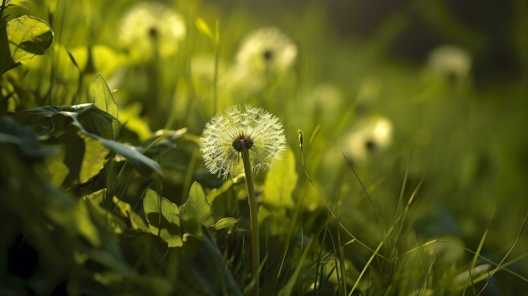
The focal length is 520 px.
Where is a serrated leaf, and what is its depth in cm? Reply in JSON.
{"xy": [281, 181], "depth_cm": 32.4}
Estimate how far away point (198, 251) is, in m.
0.25
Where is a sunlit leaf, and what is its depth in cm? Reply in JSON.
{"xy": [165, 219], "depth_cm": 25.7}
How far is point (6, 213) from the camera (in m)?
0.22
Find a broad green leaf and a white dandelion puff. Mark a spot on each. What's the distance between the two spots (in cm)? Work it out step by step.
Broad green leaf: pixel (92, 130), depth ≈ 24.9 cm
White dandelion puff: pixel (241, 140), depth ≈ 26.4 cm
Gap across the image ≈ 7.2 cm
Depth gap = 26.4 - 24.9 = 1.5 cm
Total distance = √(gap across the image² + depth gap²) = √(7.2² + 1.5²) = 7.4 cm
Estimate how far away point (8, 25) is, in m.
0.27
